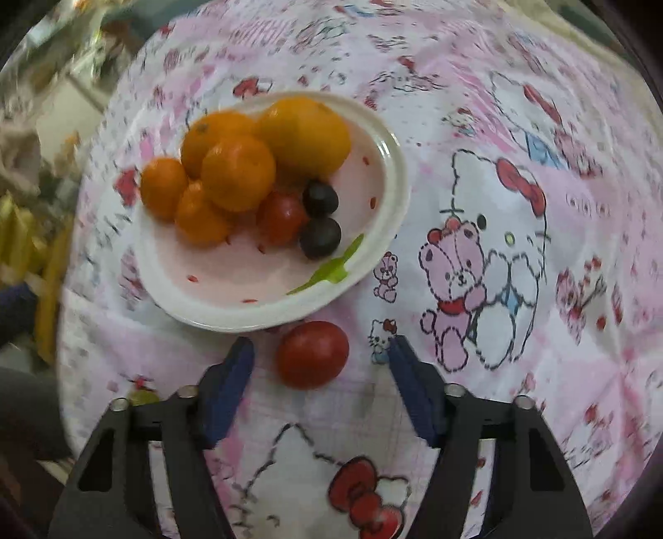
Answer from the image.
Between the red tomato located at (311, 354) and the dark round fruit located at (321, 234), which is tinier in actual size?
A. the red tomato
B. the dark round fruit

B

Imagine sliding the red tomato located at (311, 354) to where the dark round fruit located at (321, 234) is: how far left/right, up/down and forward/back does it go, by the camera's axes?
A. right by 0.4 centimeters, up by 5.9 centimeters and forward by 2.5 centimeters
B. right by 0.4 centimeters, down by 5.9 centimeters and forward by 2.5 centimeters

A

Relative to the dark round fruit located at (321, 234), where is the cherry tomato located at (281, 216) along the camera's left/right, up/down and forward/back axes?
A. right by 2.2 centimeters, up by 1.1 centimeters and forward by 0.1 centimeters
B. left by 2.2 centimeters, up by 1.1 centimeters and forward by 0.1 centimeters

B

